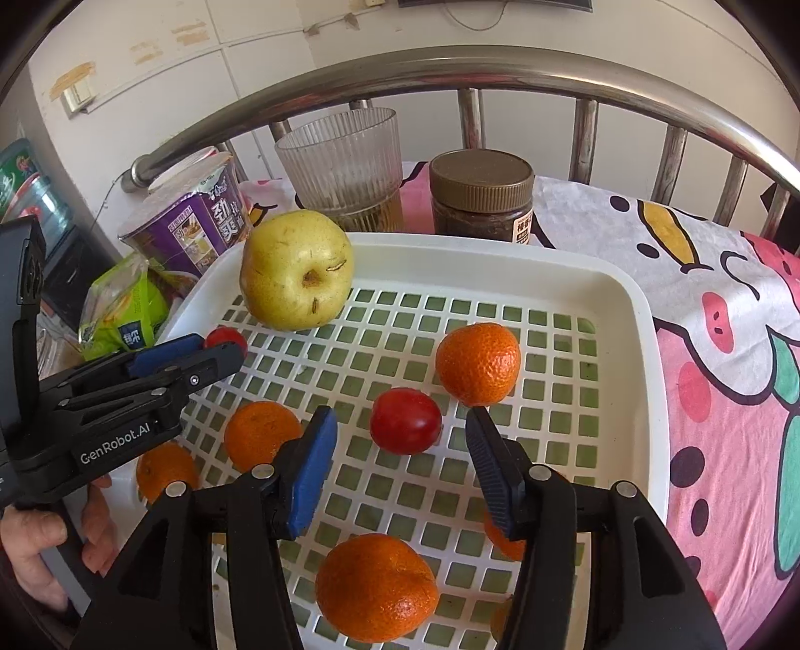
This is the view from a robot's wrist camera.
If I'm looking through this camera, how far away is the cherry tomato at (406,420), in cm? approx. 12.2 centimetres
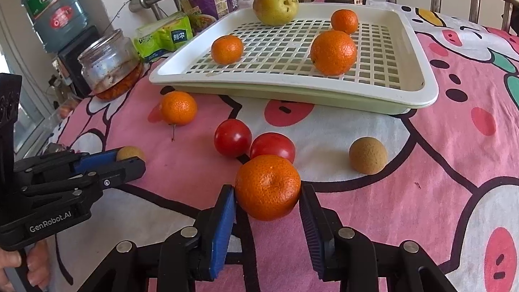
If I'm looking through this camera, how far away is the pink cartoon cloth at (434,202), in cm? approx. 11.1 centimetres
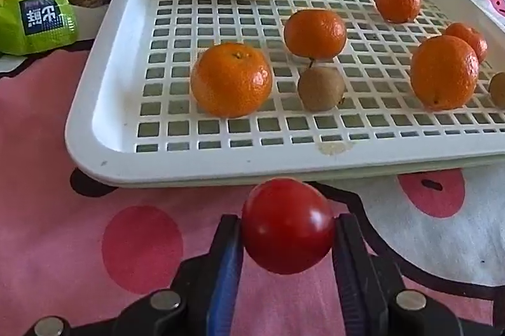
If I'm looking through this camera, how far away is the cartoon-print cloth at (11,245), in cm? approx. 14.0 centimetres
